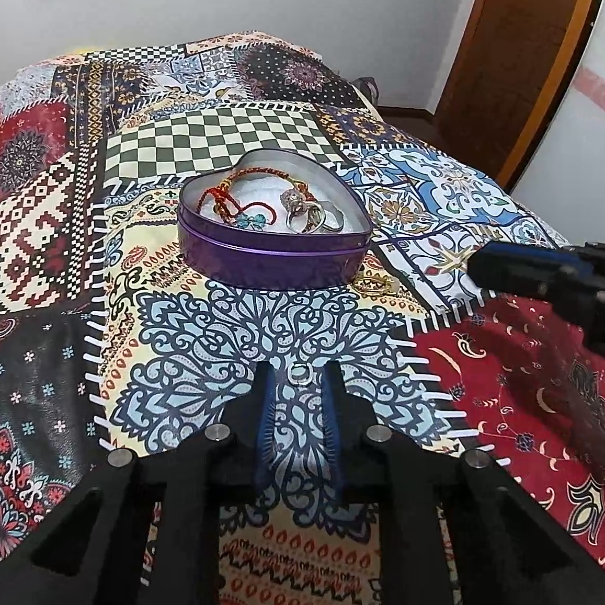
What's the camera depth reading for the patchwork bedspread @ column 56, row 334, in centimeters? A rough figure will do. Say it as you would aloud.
Thirteen centimetres.
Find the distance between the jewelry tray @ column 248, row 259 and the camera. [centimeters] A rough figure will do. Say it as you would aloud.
Fifteen centimetres.
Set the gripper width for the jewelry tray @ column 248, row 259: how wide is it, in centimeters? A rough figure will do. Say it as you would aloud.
Ten centimetres.
